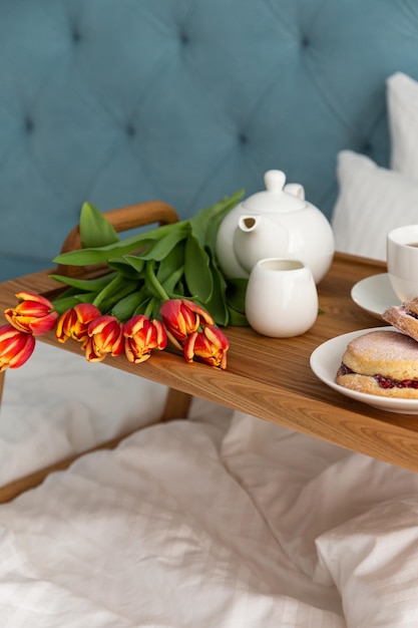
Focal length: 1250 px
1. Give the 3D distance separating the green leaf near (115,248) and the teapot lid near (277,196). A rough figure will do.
roughly 0.2 m
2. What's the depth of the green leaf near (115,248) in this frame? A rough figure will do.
roughly 1.4 m
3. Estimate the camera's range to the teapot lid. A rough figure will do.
roughly 1.4 m
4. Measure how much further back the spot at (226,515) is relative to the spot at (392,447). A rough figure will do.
roughly 0.4 m
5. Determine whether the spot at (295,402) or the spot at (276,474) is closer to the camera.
the spot at (295,402)
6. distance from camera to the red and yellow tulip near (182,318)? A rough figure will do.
roughly 1.2 m
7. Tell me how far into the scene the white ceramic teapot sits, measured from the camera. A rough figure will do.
roughly 1.4 m
